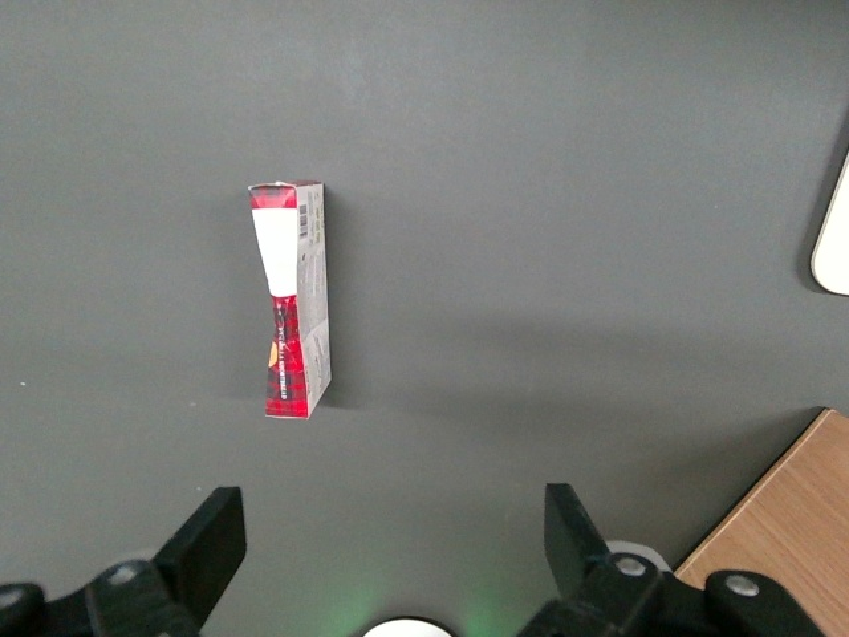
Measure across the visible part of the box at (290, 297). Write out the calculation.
Real size ≈ 21.4 cm
Endpoints: (286, 181), (295, 417)
Apparent size = √((295 - 286)² + (417 - 181)²) = 236 px
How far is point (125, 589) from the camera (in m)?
0.099
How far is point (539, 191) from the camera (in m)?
0.502
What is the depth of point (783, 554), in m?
0.480
